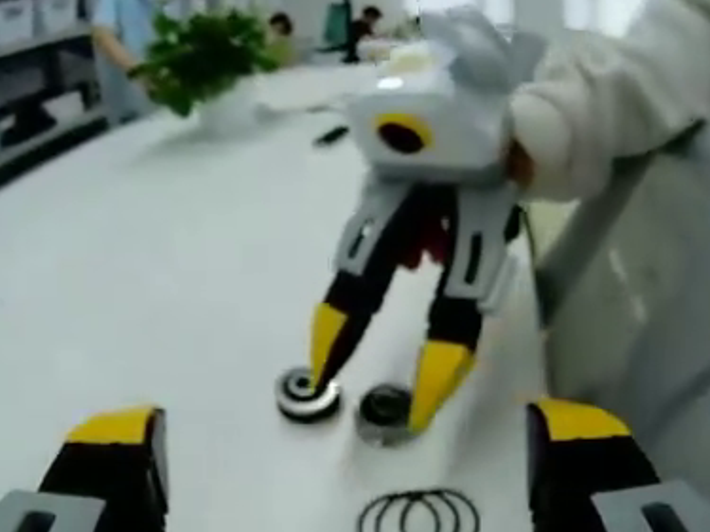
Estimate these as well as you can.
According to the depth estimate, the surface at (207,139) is 85.4 cm from the camera.
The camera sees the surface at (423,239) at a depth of 24.4 cm.
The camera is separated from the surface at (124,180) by 66.7 cm.
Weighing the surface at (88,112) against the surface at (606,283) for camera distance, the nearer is the surface at (606,283).
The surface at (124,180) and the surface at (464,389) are 69.9 cm apart.
